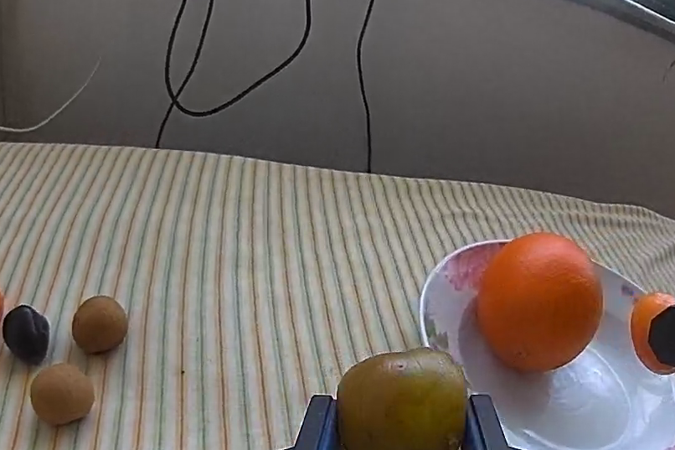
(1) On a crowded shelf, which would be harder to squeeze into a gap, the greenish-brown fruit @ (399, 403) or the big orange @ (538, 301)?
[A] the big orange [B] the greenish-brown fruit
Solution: A
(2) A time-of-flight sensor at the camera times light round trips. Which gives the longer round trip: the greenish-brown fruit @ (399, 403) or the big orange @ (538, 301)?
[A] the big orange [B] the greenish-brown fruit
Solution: A
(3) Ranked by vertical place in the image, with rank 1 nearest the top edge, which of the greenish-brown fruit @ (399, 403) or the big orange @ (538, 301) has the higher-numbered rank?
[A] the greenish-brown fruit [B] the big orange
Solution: A
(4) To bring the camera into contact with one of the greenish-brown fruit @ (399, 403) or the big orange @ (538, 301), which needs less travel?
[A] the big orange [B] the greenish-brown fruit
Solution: B
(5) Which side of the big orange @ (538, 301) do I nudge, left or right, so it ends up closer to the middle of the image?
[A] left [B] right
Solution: B
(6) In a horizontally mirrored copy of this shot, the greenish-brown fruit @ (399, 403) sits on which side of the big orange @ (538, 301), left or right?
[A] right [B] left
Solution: A
